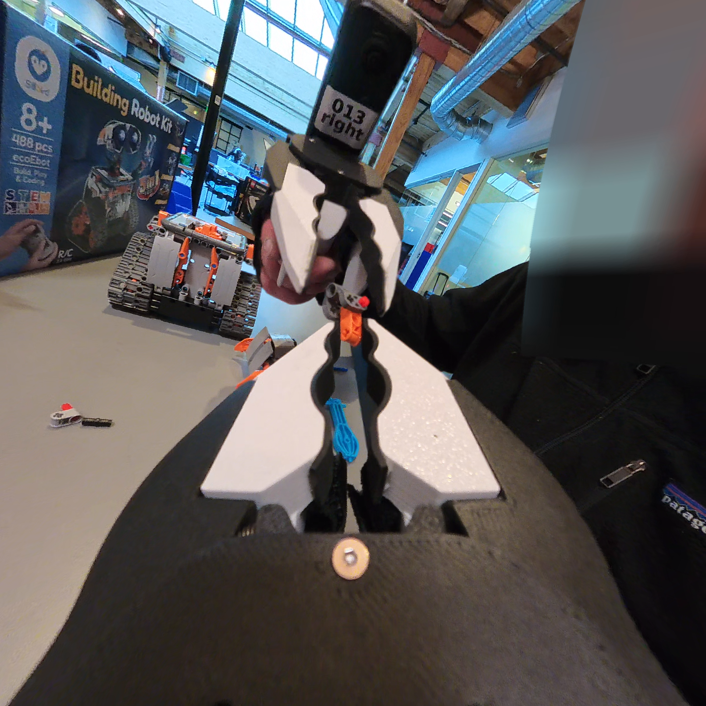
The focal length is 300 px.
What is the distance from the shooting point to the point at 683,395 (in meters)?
0.223

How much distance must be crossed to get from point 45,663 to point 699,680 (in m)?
0.303

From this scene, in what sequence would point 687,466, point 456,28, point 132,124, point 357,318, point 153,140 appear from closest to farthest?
point 357,318, point 687,466, point 132,124, point 153,140, point 456,28

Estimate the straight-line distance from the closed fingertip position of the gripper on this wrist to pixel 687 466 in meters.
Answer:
0.254

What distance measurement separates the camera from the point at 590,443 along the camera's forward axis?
0.246m

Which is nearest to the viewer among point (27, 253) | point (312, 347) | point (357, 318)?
point (312, 347)

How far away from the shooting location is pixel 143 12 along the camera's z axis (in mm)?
4840

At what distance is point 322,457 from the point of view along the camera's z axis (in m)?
0.070

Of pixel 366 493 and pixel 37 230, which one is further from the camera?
pixel 37 230

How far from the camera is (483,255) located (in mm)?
3897

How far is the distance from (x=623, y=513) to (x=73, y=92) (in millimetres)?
602

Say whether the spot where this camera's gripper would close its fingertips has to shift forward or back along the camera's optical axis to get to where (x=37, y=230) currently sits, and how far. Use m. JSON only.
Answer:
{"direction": "forward", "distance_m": 0.165}

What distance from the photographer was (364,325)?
12.5cm

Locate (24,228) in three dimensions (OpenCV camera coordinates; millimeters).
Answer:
(-336, -127, 302)

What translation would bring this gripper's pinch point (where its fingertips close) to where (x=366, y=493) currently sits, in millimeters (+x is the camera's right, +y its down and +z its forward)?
(12, 137, 105)

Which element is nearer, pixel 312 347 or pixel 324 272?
pixel 312 347

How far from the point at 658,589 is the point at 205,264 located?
0.478m

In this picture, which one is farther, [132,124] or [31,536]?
[132,124]

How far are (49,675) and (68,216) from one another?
0.468 metres

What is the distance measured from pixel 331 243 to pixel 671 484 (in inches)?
11.57

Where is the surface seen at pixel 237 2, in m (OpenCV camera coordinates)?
(-0.462, -1.405, 1.188)

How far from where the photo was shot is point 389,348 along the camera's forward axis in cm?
11.0

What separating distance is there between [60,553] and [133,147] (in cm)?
47.6

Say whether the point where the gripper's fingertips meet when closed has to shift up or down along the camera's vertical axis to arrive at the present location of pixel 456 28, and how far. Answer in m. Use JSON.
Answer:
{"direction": "up", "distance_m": 3.524}

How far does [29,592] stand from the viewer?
0.130 meters

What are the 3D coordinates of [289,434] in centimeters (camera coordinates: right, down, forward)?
(-1.6, 2.1, 7.6)

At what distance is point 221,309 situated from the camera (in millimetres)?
368
